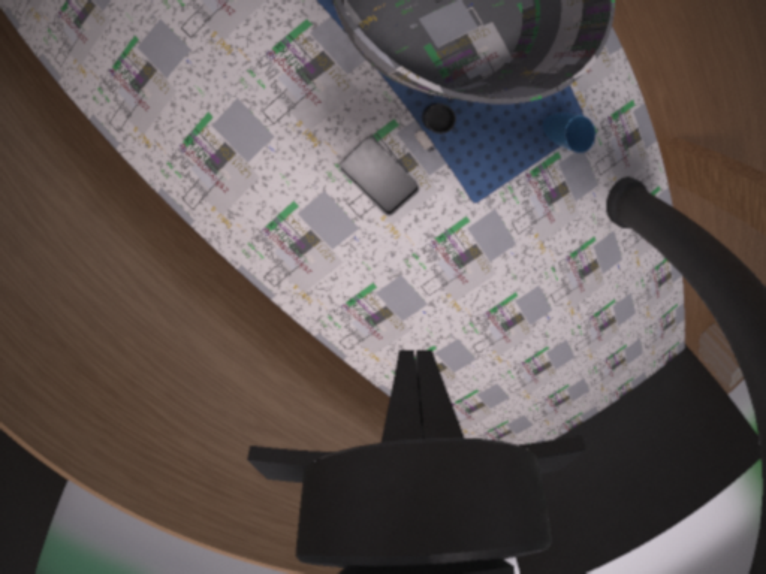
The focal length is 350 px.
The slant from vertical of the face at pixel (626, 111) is 90°.
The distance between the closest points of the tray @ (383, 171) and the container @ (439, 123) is 5.9 cm.
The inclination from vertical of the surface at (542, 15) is 3°.
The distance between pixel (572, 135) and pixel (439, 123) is 18.9 cm.
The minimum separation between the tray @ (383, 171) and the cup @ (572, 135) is 19.4 cm.
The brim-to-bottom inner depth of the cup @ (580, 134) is 7.1 cm.
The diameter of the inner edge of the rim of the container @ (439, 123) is 3.5 cm.
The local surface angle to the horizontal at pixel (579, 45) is 89°.
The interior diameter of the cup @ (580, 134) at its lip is 4.7 cm.
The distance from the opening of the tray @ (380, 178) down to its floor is 1.2 cm.
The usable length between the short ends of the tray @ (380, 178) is 9.4 cm.
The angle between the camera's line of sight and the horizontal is 58°.
